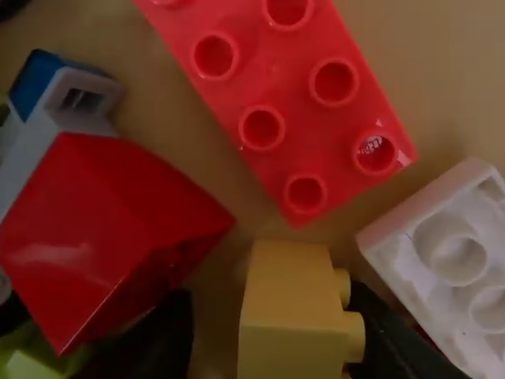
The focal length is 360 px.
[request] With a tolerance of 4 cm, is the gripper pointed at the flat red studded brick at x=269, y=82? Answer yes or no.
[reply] No.
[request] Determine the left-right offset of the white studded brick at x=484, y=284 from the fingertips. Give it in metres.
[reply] right 0.048
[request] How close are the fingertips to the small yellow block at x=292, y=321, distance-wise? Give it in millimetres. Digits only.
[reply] 32
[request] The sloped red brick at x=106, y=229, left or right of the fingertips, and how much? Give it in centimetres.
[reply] left 2.8
